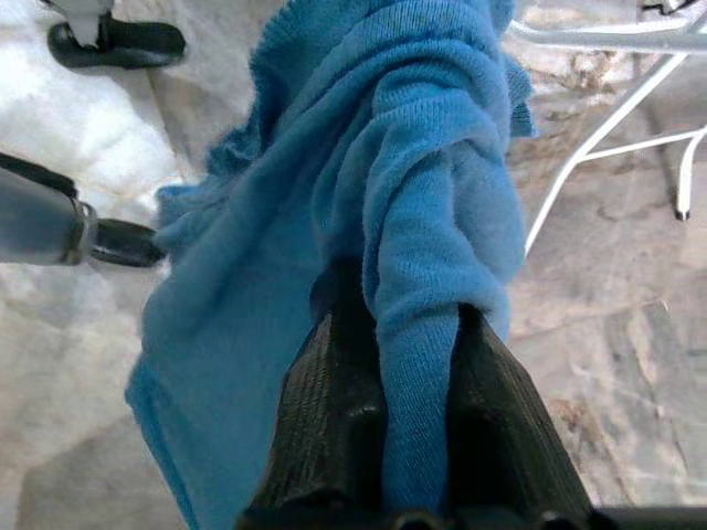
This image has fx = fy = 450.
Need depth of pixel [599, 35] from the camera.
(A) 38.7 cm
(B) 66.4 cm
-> (B)
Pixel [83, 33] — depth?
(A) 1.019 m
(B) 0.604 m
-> (B)
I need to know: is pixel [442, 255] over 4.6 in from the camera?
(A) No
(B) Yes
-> (A)
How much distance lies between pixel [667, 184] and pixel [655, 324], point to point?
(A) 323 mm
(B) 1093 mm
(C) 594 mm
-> (A)
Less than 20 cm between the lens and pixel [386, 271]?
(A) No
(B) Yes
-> (B)
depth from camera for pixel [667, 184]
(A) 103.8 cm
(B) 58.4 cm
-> (A)
